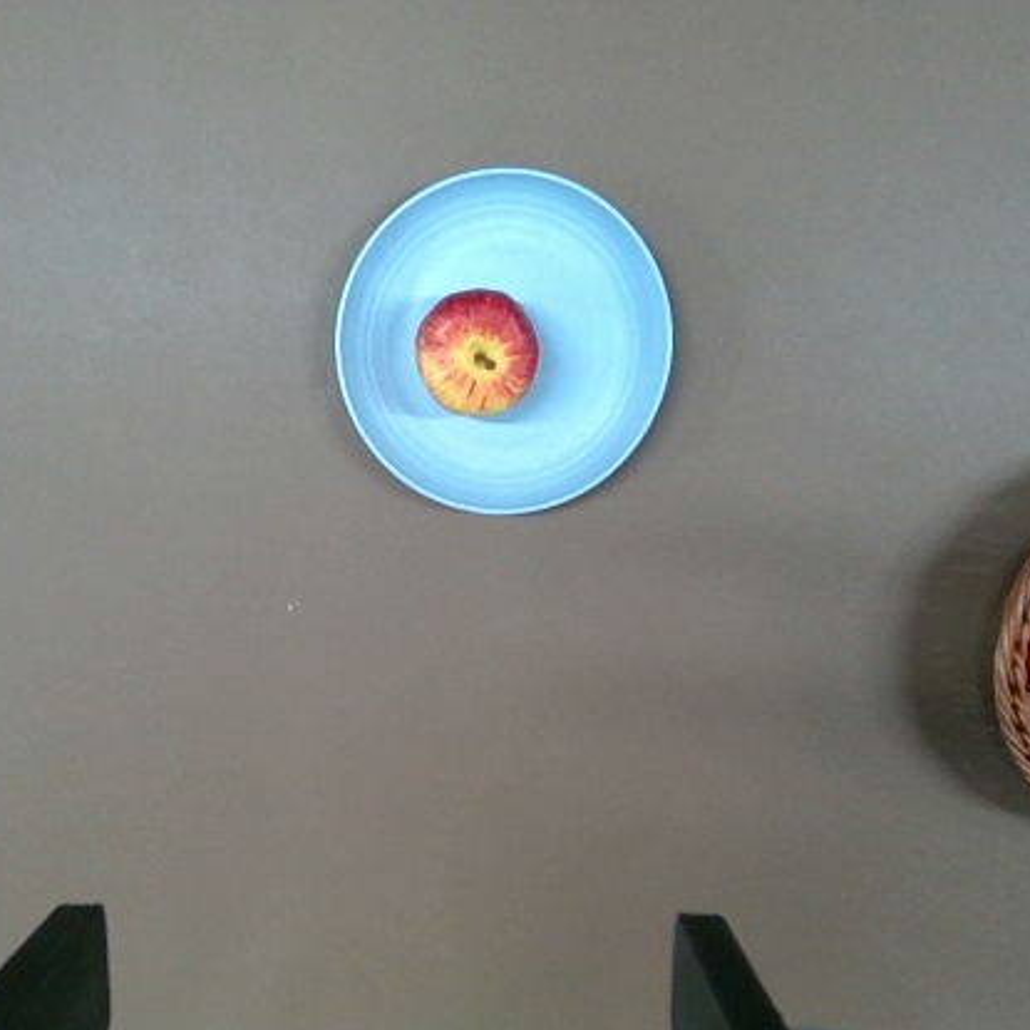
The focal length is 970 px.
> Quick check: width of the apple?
66 mm
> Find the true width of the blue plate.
199 mm
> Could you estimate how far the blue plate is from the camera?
568 mm
